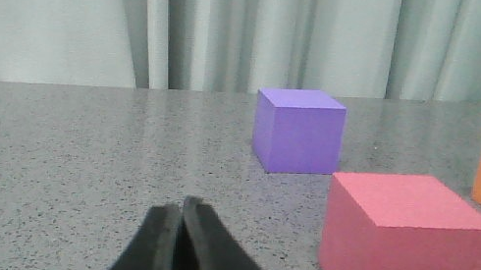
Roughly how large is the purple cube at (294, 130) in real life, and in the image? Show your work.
True span ≈ 8.1 cm
Edges: (253, 128), (341, 134)
Span in the image = √((341 - 253)² + (134 - 128)²) = 88 px
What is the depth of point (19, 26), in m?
0.631
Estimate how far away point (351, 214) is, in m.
0.246
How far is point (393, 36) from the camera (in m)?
0.661
